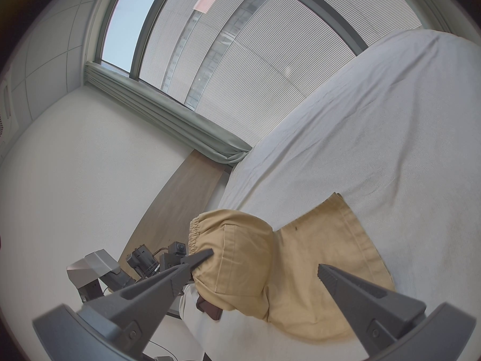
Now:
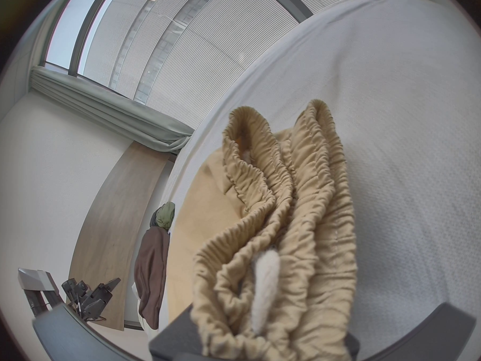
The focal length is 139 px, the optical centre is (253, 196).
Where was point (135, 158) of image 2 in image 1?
[195, 166]
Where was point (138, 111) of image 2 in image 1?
[201, 124]
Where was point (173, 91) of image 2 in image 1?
[235, 109]
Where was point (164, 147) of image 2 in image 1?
[223, 159]
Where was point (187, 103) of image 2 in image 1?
[247, 121]
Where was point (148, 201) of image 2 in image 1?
[205, 206]
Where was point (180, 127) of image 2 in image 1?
[238, 142]
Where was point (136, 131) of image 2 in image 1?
[198, 142]
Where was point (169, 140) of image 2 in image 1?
[227, 154]
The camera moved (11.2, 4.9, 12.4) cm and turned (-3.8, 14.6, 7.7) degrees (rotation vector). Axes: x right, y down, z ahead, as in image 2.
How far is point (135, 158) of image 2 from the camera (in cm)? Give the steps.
In image 1: (195, 166)
Lens distortion: too large to triangulate
Depth ≈ 94.6 cm
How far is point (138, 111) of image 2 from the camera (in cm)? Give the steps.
In image 1: (201, 124)
Lens distortion: too large to triangulate
Depth ≈ 83.2 cm
